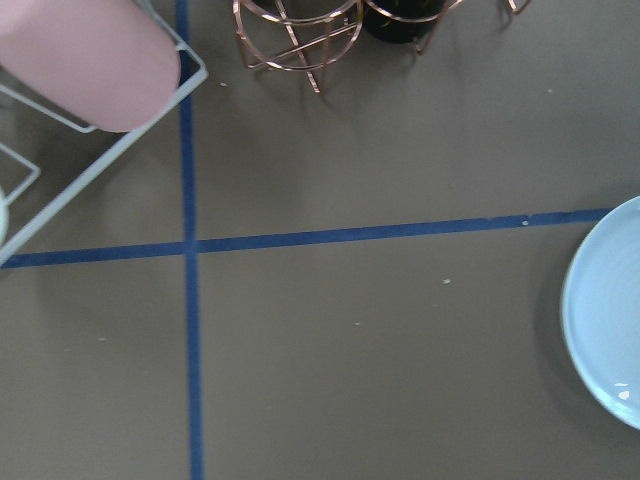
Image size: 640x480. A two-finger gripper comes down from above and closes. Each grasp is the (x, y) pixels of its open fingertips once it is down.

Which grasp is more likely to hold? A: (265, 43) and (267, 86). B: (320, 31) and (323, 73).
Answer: A

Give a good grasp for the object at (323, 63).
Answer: [[296, 52], [300, 93]]

